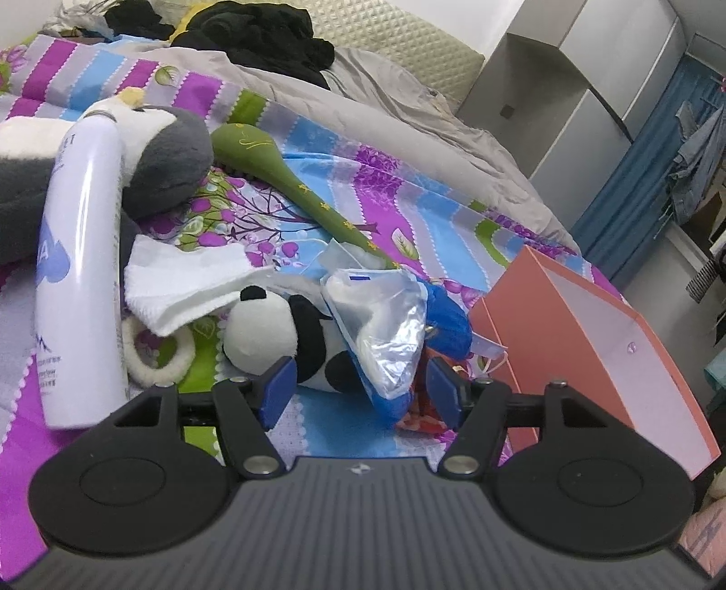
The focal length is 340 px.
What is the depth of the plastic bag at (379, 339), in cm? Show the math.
Physical size ≈ 4.7 cm
Endpoints: (352, 352), (425, 319)
Apparent size = √((425 − 352)² + (352 − 319)²) = 80 px
Distance from the camera = focal length × physical size / apparent size = 340 × 4.7 / 80 = 20.0 cm
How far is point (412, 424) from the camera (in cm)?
23.4
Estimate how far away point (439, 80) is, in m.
1.667
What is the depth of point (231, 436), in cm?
6.6
